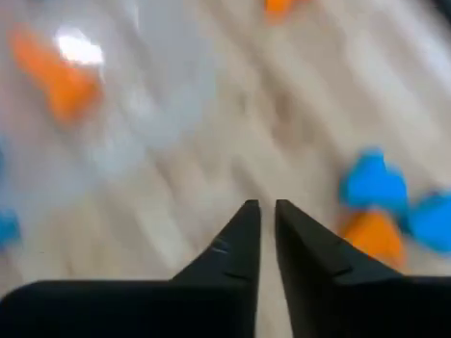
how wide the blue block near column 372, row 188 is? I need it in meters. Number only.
0.062
